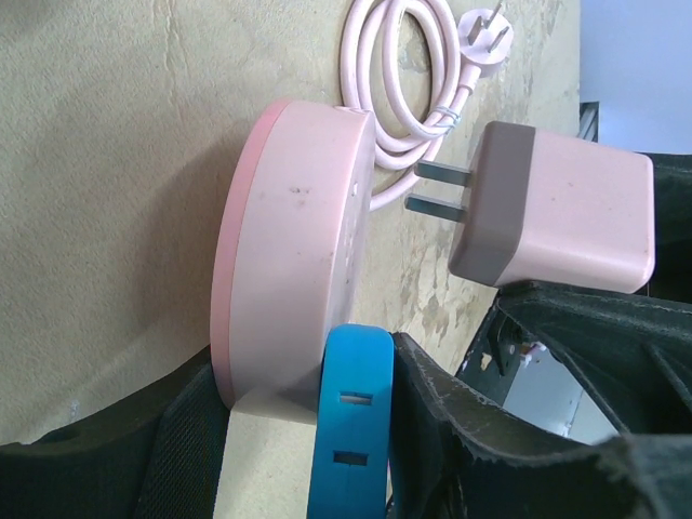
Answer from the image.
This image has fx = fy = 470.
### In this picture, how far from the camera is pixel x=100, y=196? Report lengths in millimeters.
about 133mm

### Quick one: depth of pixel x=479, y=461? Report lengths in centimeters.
about 6.5cm

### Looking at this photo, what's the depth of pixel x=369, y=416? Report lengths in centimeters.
about 10.1cm

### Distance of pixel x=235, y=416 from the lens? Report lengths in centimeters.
about 19.0cm

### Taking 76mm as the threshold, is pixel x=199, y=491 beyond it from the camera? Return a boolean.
true

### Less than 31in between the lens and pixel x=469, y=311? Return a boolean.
true

